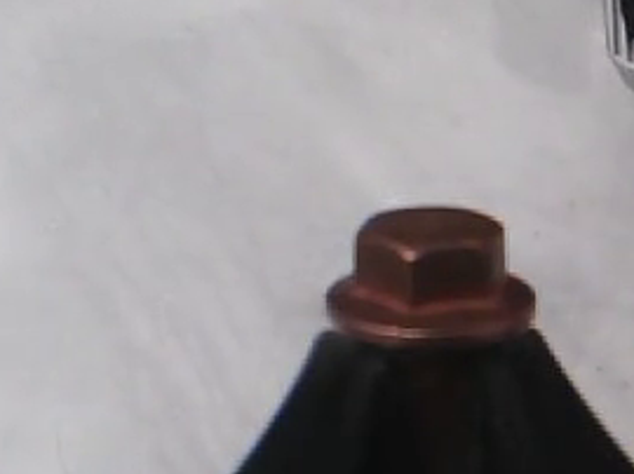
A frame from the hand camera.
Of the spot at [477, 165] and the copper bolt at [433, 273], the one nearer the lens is the copper bolt at [433, 273].
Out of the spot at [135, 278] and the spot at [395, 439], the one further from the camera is the spot at [135, 278].
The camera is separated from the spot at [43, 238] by 35.3 cm.
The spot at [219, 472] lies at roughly 32.6 cm from the camera.
